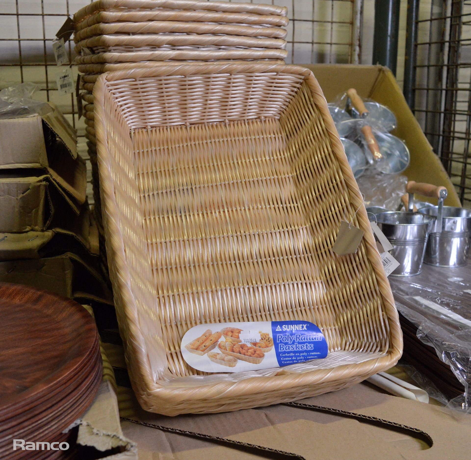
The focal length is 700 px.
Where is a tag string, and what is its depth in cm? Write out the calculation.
Location: (355, 212)
Opposite edges: (346, 221), (364, 194)
Size in pixels = √((364 - 346)² + (221 - 194)²) = 32 px
Real size ≈ 4.4 cm
Distance = focal length × real size / size in pixels = 700 × 4.4 / 32 = 96.3 cm
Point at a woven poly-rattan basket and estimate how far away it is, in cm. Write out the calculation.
Location: (234, 230)
Opposite edges: (168, 66), (300, 397)
Size in pixels = √((300 - 168)² + (397 - 66)²) = 356 px
Real size ≈ 47.2 cm
Distance = focal length × real size / size in pixels = 700 × 47.2 / 356 = 92.8 cm
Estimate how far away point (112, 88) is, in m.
0.907
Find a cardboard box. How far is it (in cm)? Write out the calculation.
Location: (395, 102)
Opposite edges: (336, 64), (460, 205)
Size in pixels = √((460 - 336)² + (205 - 64)²) = 188 px
Real size ≈ 38.3 cm
Distance = focal length × real size / size in pixels = 700 × 38.3 / 188 = 142.6 cm
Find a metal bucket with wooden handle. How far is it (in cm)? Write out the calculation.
Location: (406, 239)
Opposite edges: (400, 211), (413, 274)
Size in pixels = √((413 - 400)² + (274 - 211)²) = 64 px
Real size ≈ 9.8 cm
Distance = focal length × real size / size in pixels = 700 × 9.8 / 64 = 107.2 cm
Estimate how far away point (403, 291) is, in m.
1.014
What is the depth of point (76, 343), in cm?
70.7
